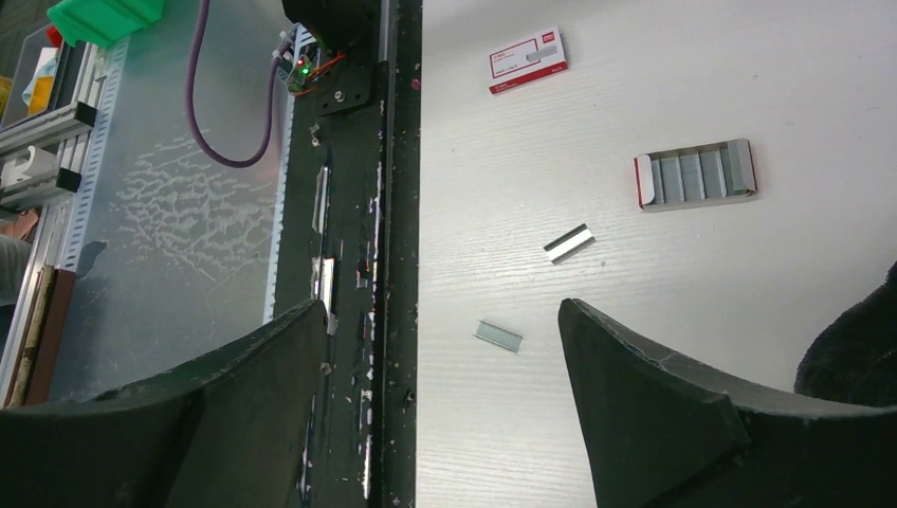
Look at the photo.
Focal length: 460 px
Distance from the claw tips to the small red-edged box at pixel (x=531, y=58) is estimated at 31.1 centimetres.
